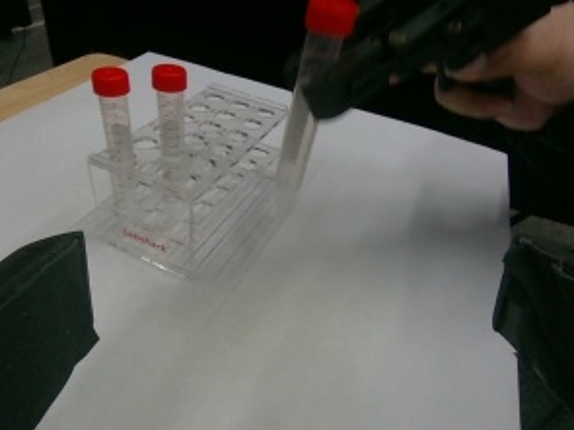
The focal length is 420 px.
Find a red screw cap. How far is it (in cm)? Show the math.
Pixel: (329, 24)
Edges: (306, 18), (355, 18)
Size in the image = 355 - 306 = 49 px
Actual size ~ 2.1 cm
Distance from the camera = focal length * actual size / size in the image = 420 * 2.1 / 49 = 18.0 cm
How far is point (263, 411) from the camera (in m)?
0.231
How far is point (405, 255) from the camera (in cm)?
33.9
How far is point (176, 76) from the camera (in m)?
0.248
